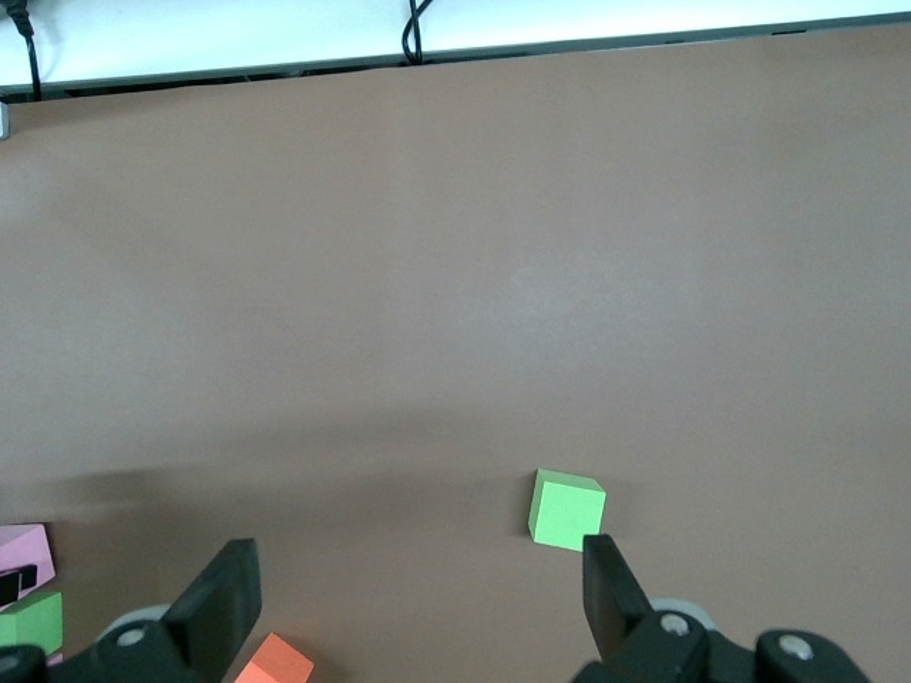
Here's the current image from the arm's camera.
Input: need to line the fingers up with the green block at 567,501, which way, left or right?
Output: right
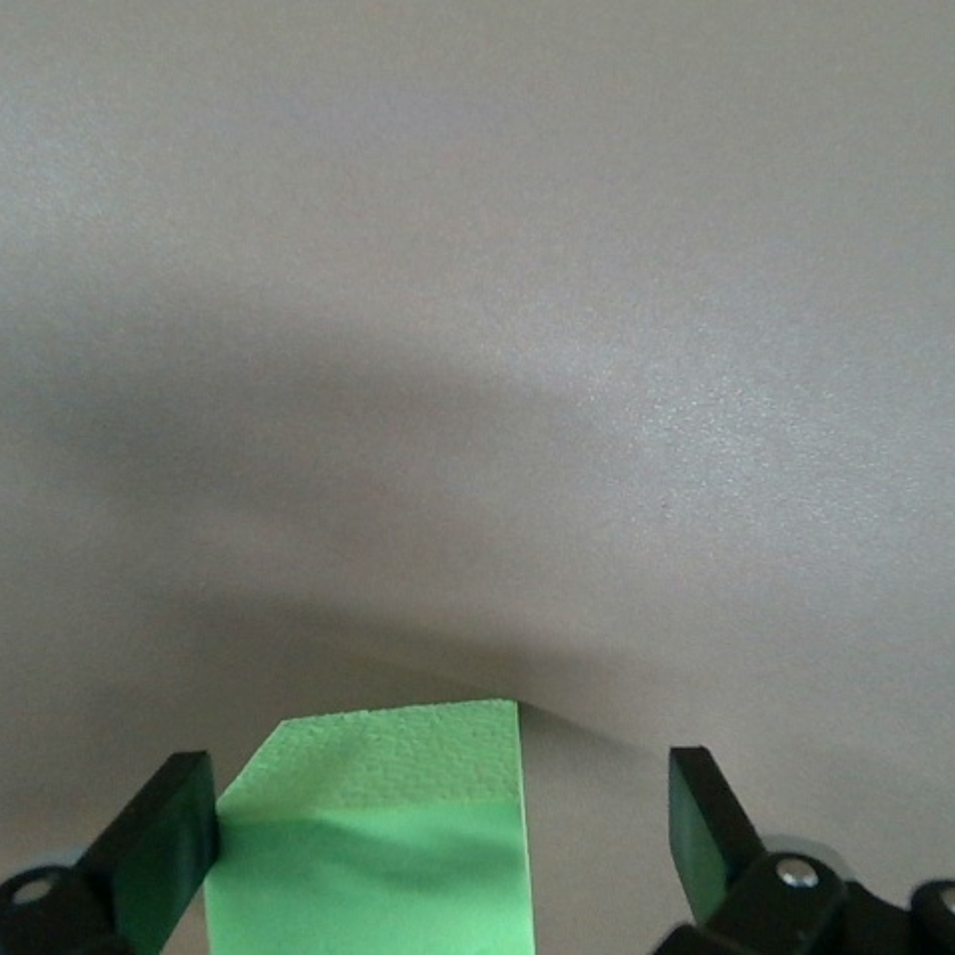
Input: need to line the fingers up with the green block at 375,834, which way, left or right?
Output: left
